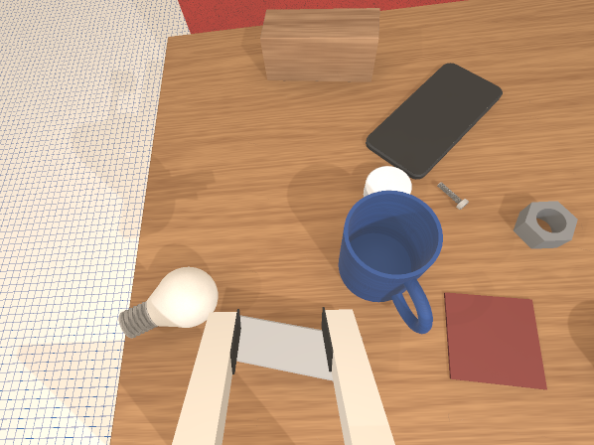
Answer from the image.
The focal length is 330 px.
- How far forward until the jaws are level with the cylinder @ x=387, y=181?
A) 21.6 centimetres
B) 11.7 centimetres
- A
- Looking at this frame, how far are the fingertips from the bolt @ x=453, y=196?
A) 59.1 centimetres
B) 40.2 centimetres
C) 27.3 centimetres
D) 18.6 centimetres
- C
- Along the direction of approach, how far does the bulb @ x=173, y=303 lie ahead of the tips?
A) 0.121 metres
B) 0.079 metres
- A
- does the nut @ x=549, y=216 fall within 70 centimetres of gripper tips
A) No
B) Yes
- B
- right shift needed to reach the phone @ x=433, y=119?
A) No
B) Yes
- B
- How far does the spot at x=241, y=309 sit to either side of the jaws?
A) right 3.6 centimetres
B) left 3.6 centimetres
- B
